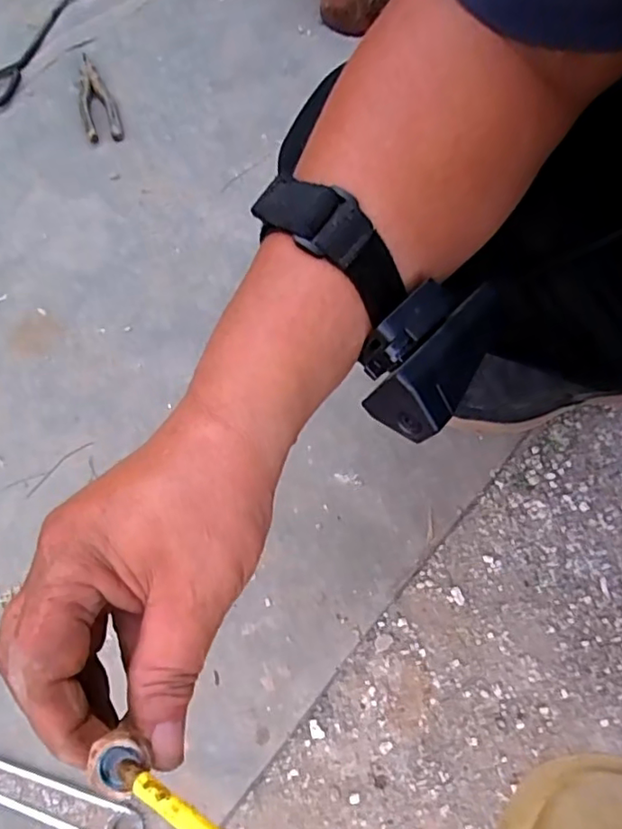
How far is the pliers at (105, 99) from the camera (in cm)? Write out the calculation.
Edges: (89, 57), (110, 138)
True size parallel to the image plane ≈ 11.6 cm
Apparent size = √((110 − 89)² + (138 − 57)²) = 84 px
Focal length ≈ 590 px
Depth = focal length × true size / apparent size = 590 × 11.6 / 84 = 81.5 cm
